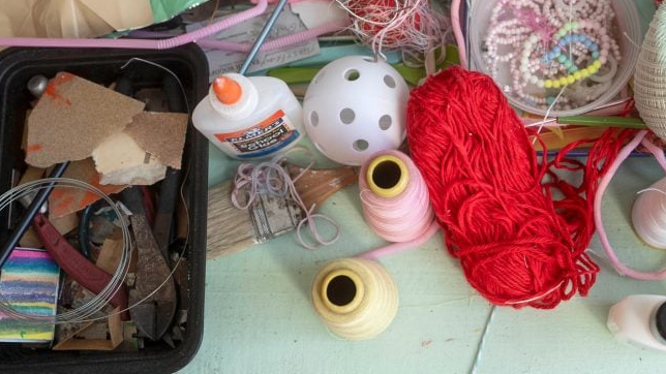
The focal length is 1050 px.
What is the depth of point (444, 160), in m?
0.709
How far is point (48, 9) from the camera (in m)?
0.774
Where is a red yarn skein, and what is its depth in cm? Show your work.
Pixel: (496, 194)
Opposite edges: (429, 80), (561, 300)
Apparent size = √((561 - 429)² + (300 - 80)²) = 257 px
True size ≈ 17.3 cm
Distance from the camera = focal length · true size / apparent size = 1050 · 17.3 / 257 = 70.7 cm
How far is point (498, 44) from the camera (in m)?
0.801
